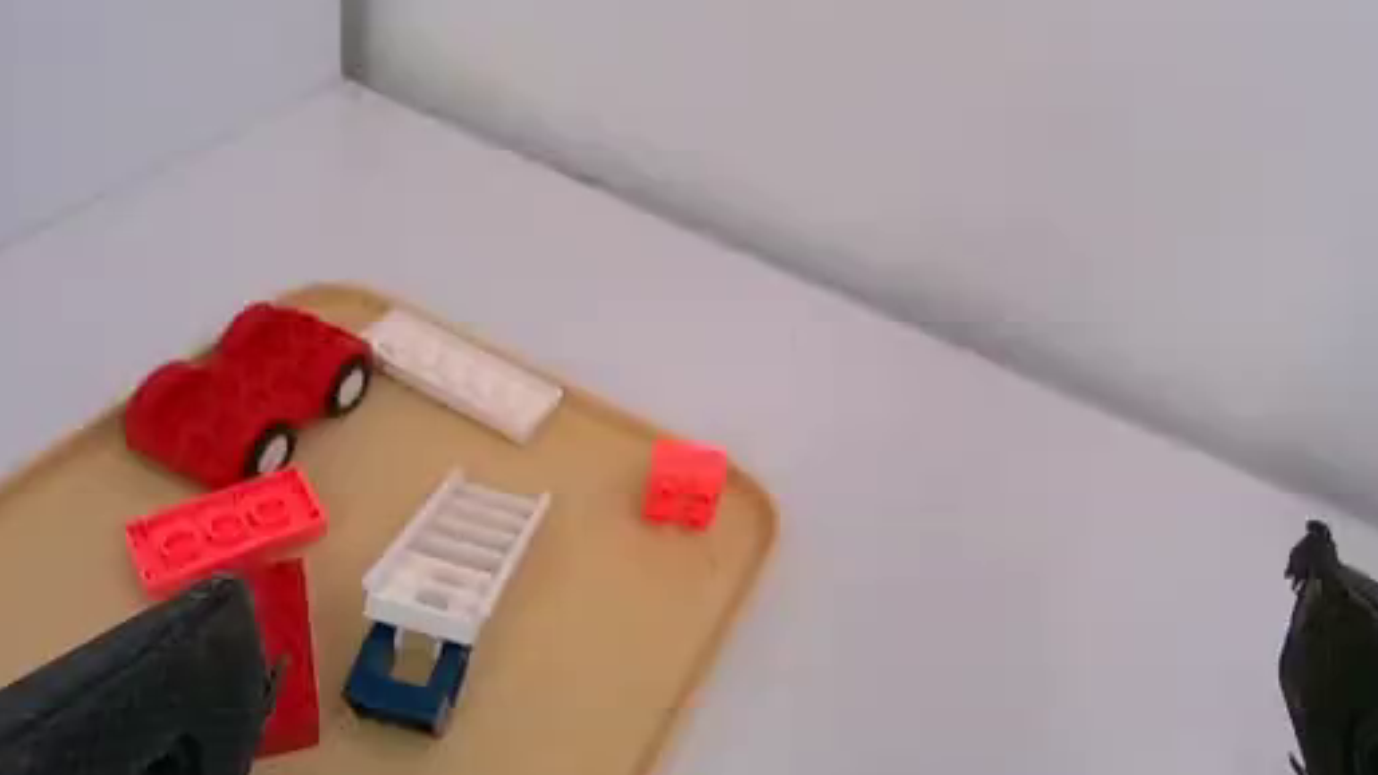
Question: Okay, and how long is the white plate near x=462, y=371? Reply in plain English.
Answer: Probably 3.9 inches.

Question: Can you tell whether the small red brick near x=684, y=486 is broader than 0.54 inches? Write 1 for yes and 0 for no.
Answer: 1

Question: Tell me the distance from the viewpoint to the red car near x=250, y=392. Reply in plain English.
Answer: 16.9 inches or so.

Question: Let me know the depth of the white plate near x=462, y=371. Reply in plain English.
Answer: It's about 19.3 inches away.

